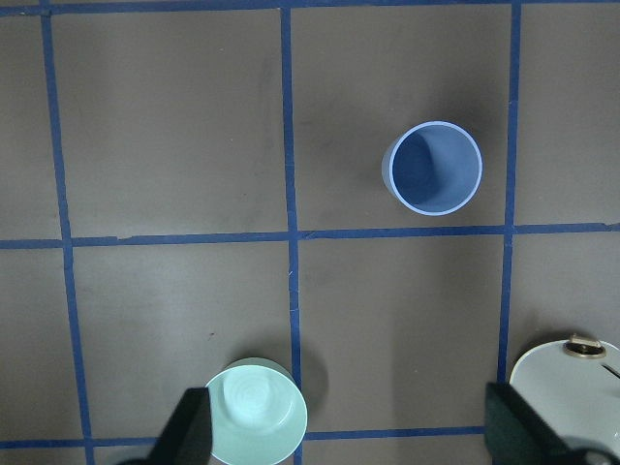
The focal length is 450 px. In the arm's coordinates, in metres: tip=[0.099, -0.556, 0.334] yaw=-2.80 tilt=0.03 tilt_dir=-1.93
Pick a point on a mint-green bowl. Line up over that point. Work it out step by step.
Mint-green bowl: pixel (259, 412)
Where the gripper would land: (318, 257)
Gap right in the picture ≈ -0.073 m
Gap up in the picture ≈ -0.180 m
Picture right, in the arm's axes = (cos(yaw), sin(yaw)) = (cos(-2.80), sin(-2.80)) = (-0.942, -0.335)
Picture up, in the arm's axes = (-sin(yaw), cos(yaw)) = (0.335, -0.942)
Move = gap right × picture right + gap up × picture up = -0.073 × (-0.942, -0.335) + (-0.180) × (0.335, -0.942) = (0.008, 0.194) m
New position = tip + move = (0.099, -0.556) + (0.008, 0.194) = (0.107, -0.362) m
Length of the move = √(0.008² + 0.194²) = 0.194 m
Lined up before moving (within 0.02 m)? 0.194 ≥ 0.02, so no
